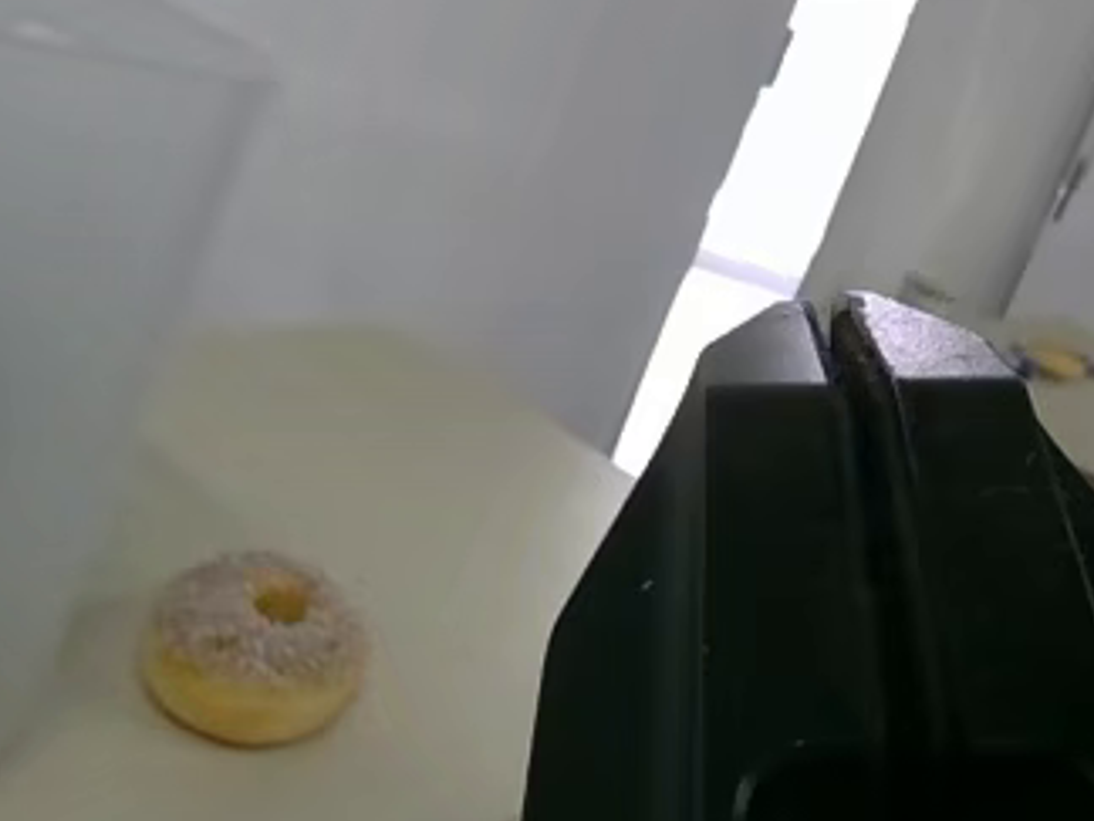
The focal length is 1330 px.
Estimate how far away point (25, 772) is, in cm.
39.4
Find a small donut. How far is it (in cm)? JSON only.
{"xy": [254, 647], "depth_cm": 44.5}
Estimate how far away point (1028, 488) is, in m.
0.07
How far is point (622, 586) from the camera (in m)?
0.07
